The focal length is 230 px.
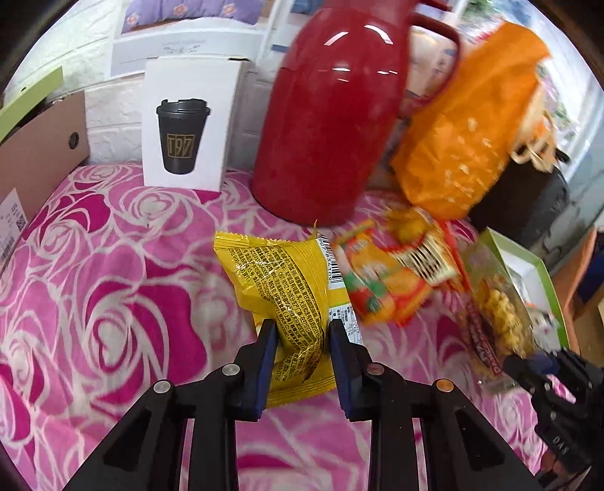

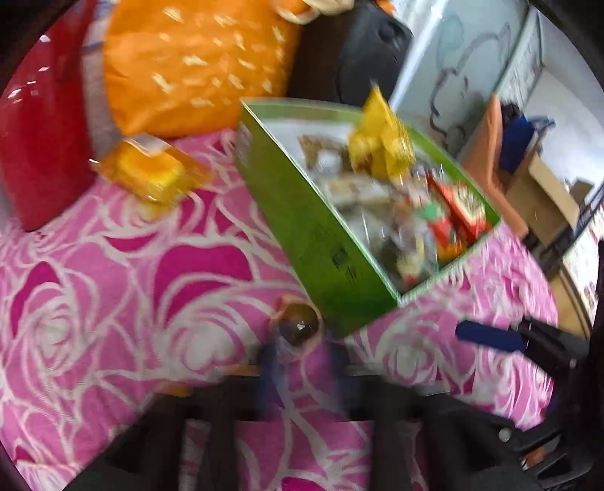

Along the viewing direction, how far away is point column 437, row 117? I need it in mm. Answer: 589
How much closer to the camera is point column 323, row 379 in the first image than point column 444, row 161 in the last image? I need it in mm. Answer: 164
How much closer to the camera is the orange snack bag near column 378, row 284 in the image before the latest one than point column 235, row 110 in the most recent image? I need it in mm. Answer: 59
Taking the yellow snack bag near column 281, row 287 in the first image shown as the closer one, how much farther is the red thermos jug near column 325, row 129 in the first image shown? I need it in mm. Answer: 70
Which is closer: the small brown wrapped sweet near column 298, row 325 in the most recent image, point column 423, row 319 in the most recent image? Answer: small brown wrapped sweet near column 298, row 325 in the most recent image
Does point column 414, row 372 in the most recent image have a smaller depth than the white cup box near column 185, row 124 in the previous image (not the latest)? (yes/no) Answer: yes
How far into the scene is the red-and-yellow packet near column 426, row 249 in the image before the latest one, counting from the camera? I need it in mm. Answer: 196
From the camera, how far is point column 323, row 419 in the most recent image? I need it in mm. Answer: 113
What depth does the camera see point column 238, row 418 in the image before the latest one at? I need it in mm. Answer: 63
